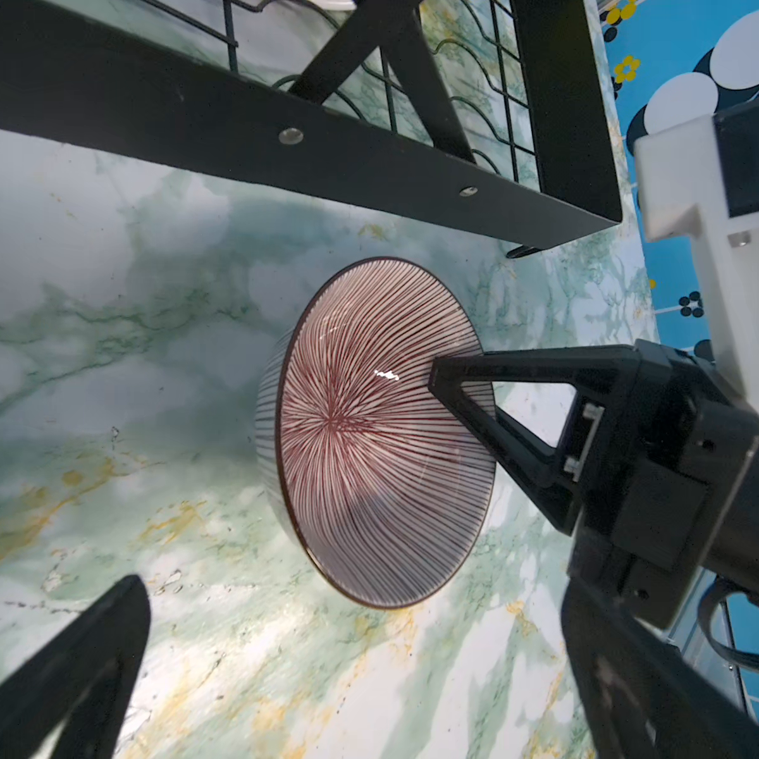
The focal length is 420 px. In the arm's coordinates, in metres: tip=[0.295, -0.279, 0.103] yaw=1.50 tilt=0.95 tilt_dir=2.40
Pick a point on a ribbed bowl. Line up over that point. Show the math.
Ribbed bowl: at (375, 470)
Where the gripper would land: (196, 543)
Offset right in the image ≈ 0.068 m
Offset up in the image ≈ 0.025 m
Image right, in the arm's axes = (cos(yaw), sin(yaw)) = (cos(1.50), sin(1.50)) = (0.071, 0.997)
Image up, in the arm's axes = (-sin(yaw), cos(yaw)) = (-0.997, 0.071)
Move = offset right · image right + offset up · image up = 0.068 · (0.071, 0.997) + 0.025 · (-0.997, 0.071) = (-0.020, 0.070) m
Target = tip + move = (0.295, -0.279) + (-0.020, 0.070) = (0.275, -0.209) m
Length of the move = √((-0.020)² + 0.070²) = 0.073 m
Already lined up (within 0.02 m)? 0.073 ≥ 0.02, so no
